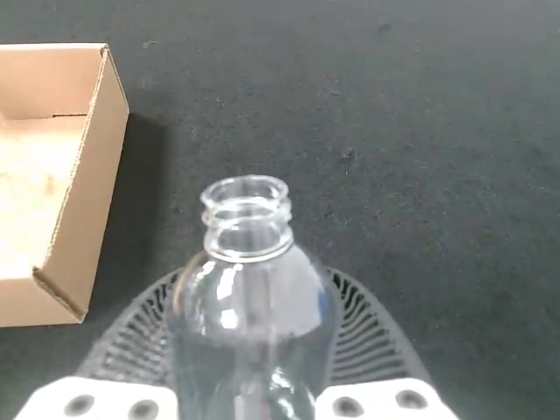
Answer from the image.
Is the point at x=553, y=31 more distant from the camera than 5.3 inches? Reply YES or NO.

YES.

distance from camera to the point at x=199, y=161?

Approx. 24.2 centimeters.

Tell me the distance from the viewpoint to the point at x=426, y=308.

Approx. 19.0 centimeters.

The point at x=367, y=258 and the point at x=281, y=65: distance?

Approx. 15.9 centimeters.

